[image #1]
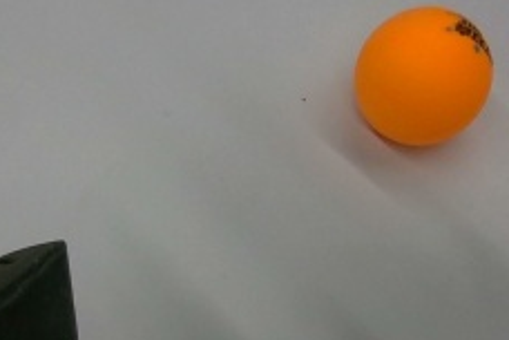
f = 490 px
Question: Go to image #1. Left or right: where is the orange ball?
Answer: right

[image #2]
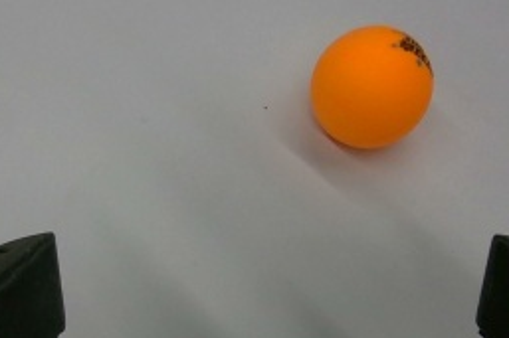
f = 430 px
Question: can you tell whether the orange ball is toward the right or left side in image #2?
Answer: right

